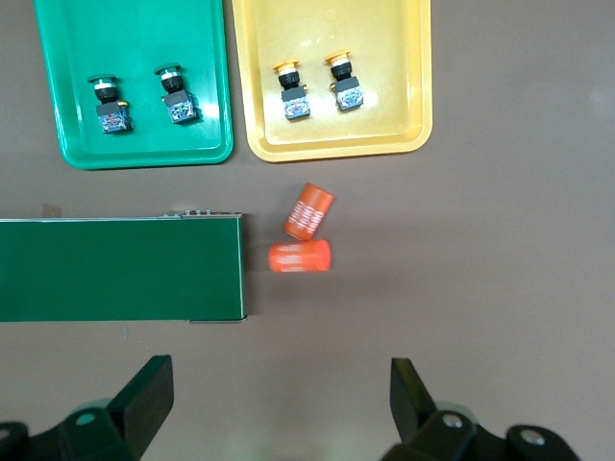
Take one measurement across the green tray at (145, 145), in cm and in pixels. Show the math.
Actual span ≈ 25.5 cm
Edge pixels: (48, 86), (228, 77)
Apparent span = √((228 - 48)² + (86 - 77)²) = 180 px
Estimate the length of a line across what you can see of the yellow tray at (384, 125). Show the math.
Actual span ≈ 26.9 cm
Edge pixels: (241, 81), (431, 81)
Apparent span = 431 - 241 = 190 px
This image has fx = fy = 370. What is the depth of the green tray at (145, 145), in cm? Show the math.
Distance = focal length · actual span / apparent span = 370 · 25.5 / 180 = 52.4 cm
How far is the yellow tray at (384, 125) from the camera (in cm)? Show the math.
Distance = focal length · actual span / apparent span = 370 · 26.9 / 190 = 52.4 cm
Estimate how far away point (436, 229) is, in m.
0.583
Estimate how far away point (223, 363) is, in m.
0.627
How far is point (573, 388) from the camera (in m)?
0.637
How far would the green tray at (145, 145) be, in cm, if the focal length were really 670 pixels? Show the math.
Distance = focal length · actual span / apparent span = 670 · 25.5 / 180 = 94.9 cm
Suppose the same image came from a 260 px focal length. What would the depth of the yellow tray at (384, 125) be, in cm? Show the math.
Distance = focal length · actual span / apparent span = 260 · 26.9 / 190 = 36.8 cm
